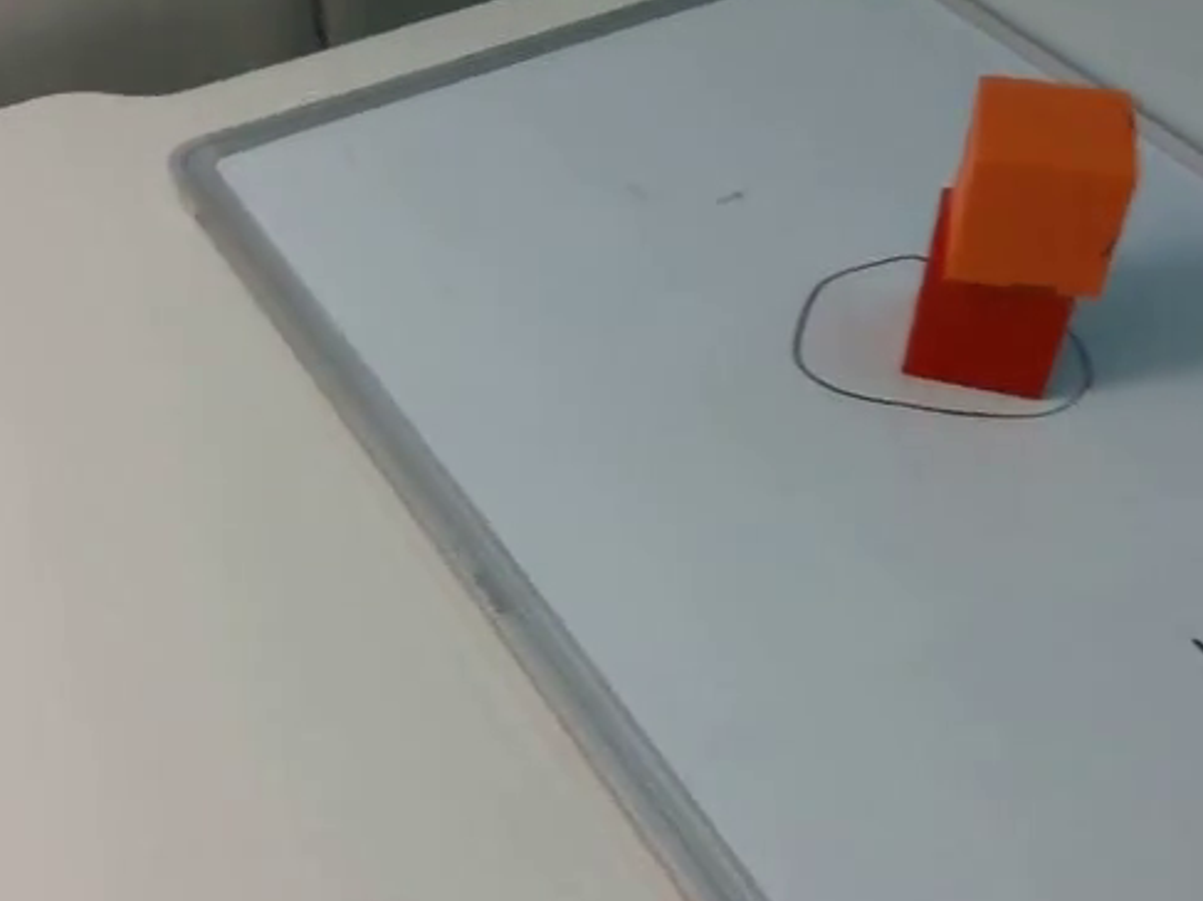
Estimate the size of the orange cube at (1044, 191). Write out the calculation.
Real size ≈ 6.5 cm
Endpoints: (1032, 285), (1058, 84)
Apparent size = √((1058 - 1032)² + (285 - 84)²) = 203 px
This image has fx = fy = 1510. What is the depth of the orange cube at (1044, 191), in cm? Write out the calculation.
Distance from the camera = focal length × real size / apparent size = 1510 × 6.5 / 203 = 48.3 cm
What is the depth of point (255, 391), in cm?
57.9
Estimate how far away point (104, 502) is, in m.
0.542
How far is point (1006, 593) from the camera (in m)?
0.500
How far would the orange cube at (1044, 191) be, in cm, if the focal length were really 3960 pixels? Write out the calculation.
Distance from the camera = focal length × real size / apparent size = 3960 × 6.5 / 203 = 126.8 cm
